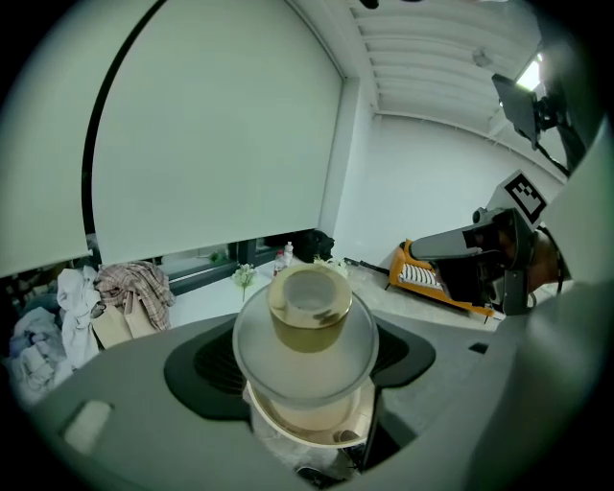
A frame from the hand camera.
camera-to-surface at column 209, row 321 distance: 7.8 centimetres
the surface at column 411, row 235 range from camera: 203.2 centimetres
spatial distance the surface at column 260, row 202 to the surface at column 210, row 237: 38.0 centimetres
the surface at column 209, row 321 → the surface at column 256, row 287 length: 92.0 centimetres
3D distance between the surface at column 382, row 265 and the surface at column 408, row 210: 101.5 centimetres
viewer distance to the surface at column 408, row 210: 198.4 centimetres
